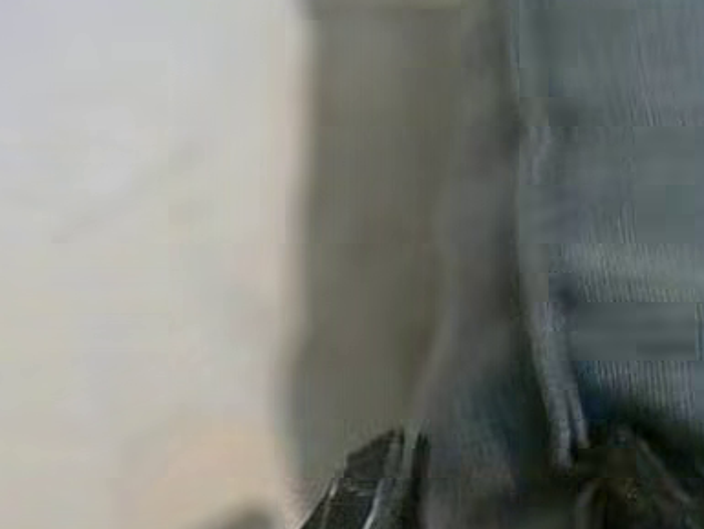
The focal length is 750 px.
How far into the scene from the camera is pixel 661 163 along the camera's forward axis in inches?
4.61

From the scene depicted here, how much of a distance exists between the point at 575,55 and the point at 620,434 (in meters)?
0.067

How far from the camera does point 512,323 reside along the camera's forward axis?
4.39 inches

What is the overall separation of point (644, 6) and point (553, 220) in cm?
4.6

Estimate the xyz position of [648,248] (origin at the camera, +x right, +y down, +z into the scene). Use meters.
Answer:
(0.045, -0.003, 0.110)

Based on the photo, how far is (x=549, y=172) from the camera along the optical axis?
0.387 ft

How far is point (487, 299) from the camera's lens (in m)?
0.117

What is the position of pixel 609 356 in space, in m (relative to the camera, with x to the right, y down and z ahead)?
(0.037, 0.013, 0.103)

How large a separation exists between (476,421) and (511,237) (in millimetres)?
29

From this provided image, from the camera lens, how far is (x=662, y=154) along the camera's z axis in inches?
4.64

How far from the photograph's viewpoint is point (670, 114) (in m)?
0.121

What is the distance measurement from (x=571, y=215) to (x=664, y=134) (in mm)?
22

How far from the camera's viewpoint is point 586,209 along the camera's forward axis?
11.5cm

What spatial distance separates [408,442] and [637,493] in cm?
2.9

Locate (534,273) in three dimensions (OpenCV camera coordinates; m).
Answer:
(0.028, 0.001, 0.110)

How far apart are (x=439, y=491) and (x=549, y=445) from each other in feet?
0.060

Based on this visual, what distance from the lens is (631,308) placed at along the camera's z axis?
0.346 ft

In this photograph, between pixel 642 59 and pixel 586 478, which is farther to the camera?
pixel 642 59

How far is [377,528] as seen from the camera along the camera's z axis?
8.2 centimetres
